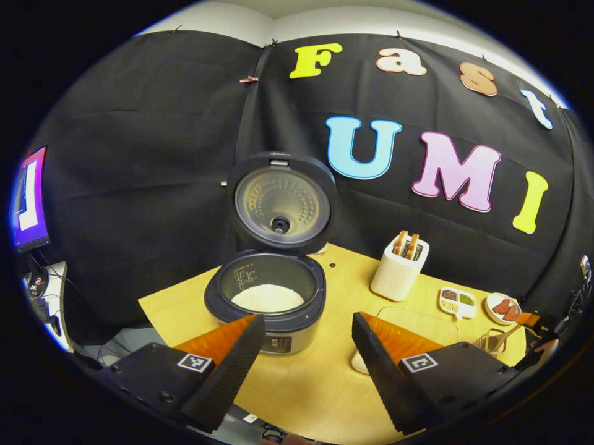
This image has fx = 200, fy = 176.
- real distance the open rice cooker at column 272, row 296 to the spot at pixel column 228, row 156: 91 centimeters.
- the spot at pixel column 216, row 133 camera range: 90 centimeters.
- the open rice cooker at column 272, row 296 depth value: 44 centimeters.
